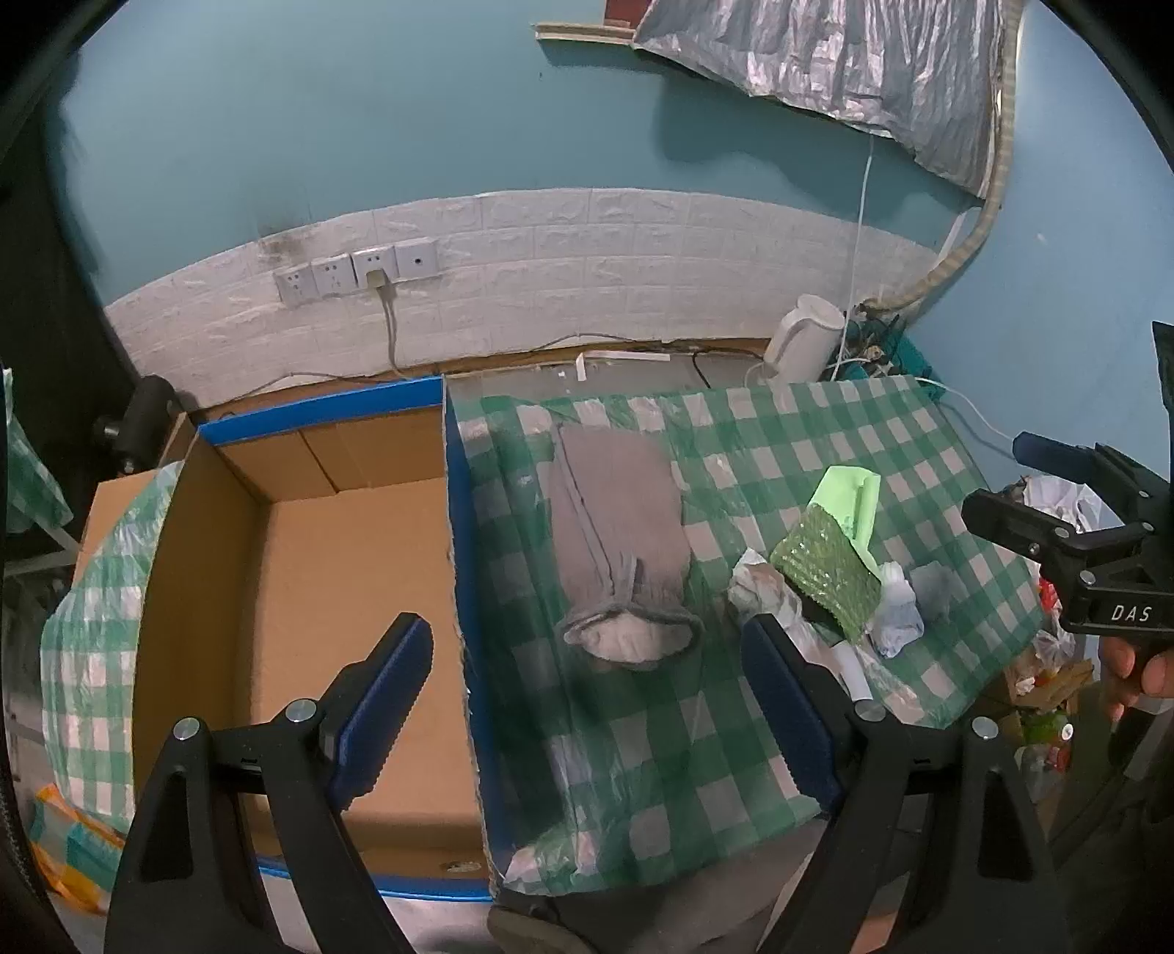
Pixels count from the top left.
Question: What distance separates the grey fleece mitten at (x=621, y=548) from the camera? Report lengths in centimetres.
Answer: 29 cm from the camera.

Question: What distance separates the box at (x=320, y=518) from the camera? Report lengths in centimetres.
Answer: 35 cm from the camera.

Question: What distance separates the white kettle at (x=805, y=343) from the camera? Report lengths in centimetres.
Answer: 84 cm from the camera.

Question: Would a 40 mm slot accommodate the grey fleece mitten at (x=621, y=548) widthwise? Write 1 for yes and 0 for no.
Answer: 0

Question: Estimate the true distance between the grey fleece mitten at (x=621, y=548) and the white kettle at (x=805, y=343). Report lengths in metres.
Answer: Around 0.80 m.

